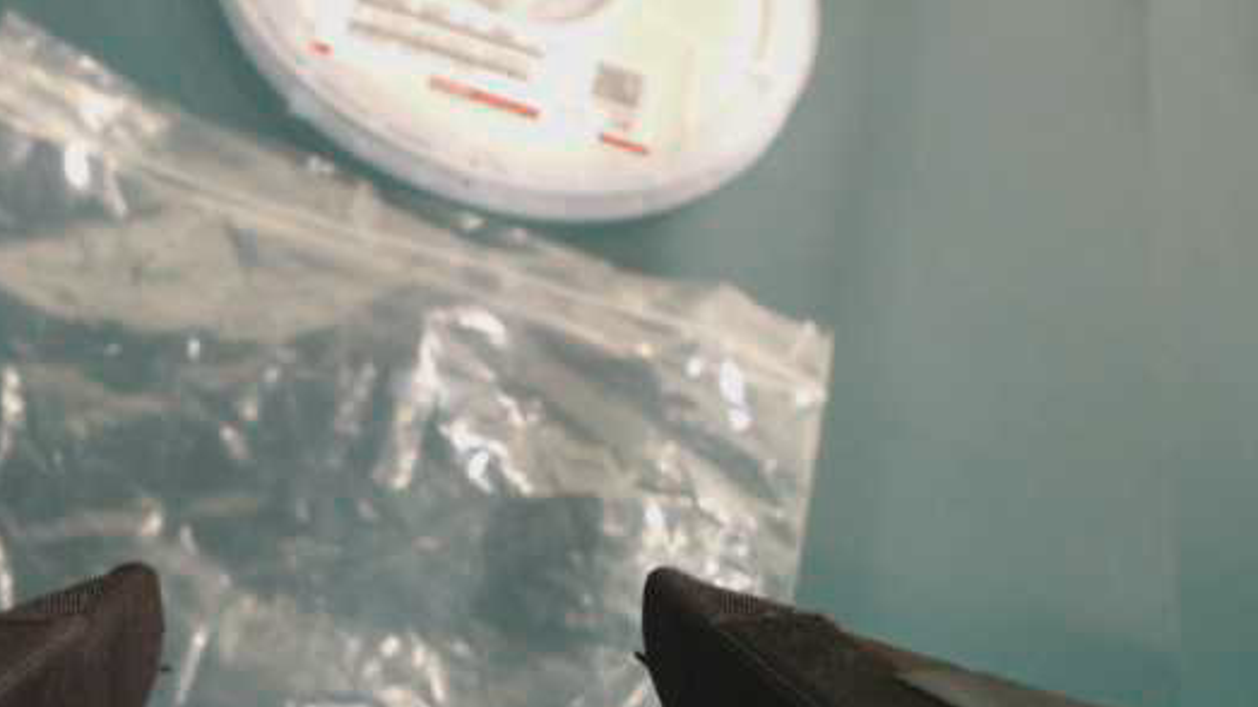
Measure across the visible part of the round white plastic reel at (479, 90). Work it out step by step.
Physical size ≈ 15.1 cm
Endpoints: (280, 90), (802, 90)
Size in the image = 802 − 280 = 522 px
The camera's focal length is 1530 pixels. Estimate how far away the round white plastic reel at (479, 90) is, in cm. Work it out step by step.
Depth = focal length × physical size / size in the image = 1530 × 15.1 / 522 = 44.3 cm
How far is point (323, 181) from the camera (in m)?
0.396
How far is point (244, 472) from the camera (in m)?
0.348
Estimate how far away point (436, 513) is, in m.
0.355
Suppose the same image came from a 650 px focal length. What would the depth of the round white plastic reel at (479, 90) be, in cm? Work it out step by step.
Depth = focal length × physical size / size in the image = 650 × 15.1 / 522 = 18.8 cm
